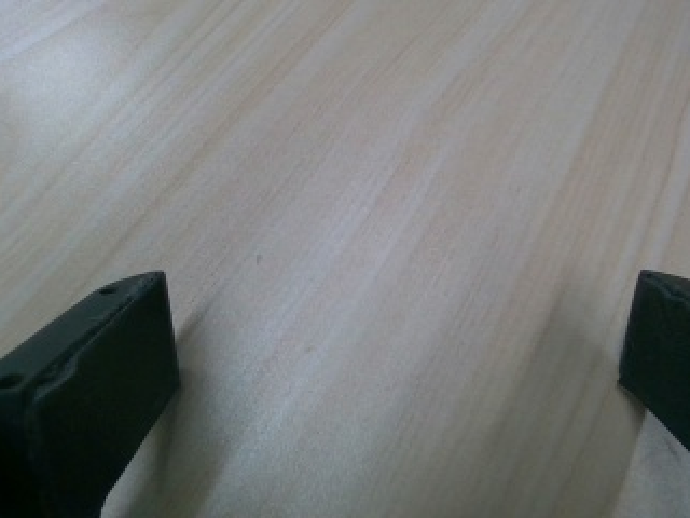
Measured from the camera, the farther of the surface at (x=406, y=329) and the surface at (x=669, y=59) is the surface at (x=669, y=59).
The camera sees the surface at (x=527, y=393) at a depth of 9.6 centimetres.
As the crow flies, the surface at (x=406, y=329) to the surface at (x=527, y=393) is 2.8 centimetres.
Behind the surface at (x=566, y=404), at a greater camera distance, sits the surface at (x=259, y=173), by 2.8 centimetres.
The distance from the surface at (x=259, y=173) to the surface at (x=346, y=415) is 6.5 centimetres.
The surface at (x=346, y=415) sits 9.4 centimetres from the camera.
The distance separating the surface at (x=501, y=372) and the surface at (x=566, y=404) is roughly 1.4 centimetres.
